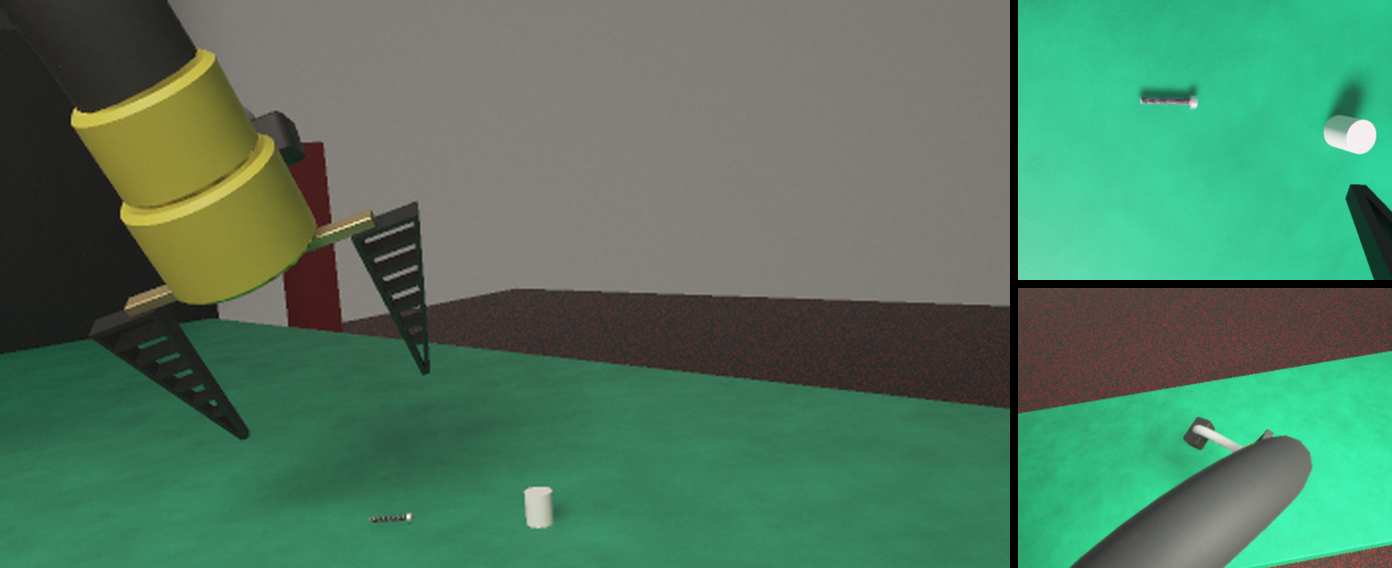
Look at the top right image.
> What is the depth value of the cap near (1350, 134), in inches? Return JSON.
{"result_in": 9}
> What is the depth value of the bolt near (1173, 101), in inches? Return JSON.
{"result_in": 8}
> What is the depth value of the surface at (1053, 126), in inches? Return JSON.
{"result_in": 8}
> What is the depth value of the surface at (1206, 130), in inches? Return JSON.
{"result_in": 9}
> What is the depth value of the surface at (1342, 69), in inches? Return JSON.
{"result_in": 9}
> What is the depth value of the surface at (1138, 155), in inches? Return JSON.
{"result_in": 8}
